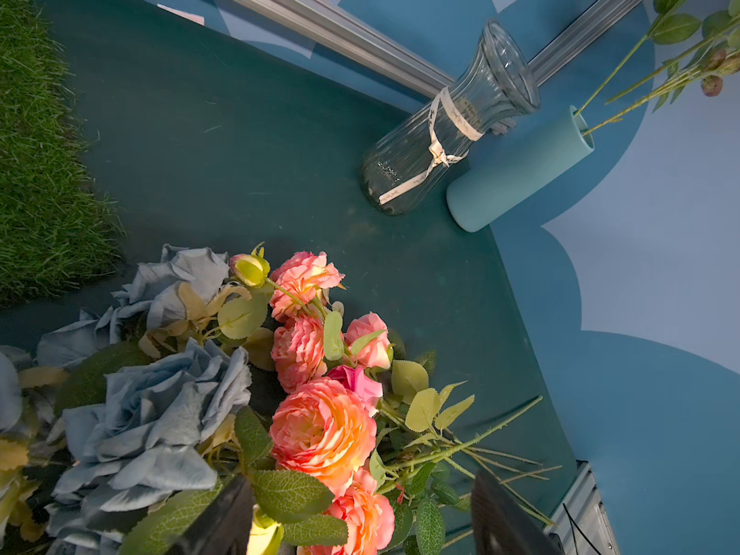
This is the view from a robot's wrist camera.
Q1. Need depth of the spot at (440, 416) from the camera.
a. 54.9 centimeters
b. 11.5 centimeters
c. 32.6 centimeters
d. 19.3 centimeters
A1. c. 32.6 centimeters

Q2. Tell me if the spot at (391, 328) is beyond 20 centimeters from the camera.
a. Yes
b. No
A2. a. Yes

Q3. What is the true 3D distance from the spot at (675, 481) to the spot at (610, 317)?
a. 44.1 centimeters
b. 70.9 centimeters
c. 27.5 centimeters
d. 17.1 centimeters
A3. c. 27.5 centimeters

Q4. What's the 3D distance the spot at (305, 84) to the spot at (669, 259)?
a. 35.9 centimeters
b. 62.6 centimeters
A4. b. 62.6 centimeters

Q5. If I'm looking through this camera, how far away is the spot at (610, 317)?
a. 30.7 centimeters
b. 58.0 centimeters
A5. b. 58.0 centimeters

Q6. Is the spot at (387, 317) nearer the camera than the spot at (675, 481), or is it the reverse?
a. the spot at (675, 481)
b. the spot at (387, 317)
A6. b. the spot at (387, 317)

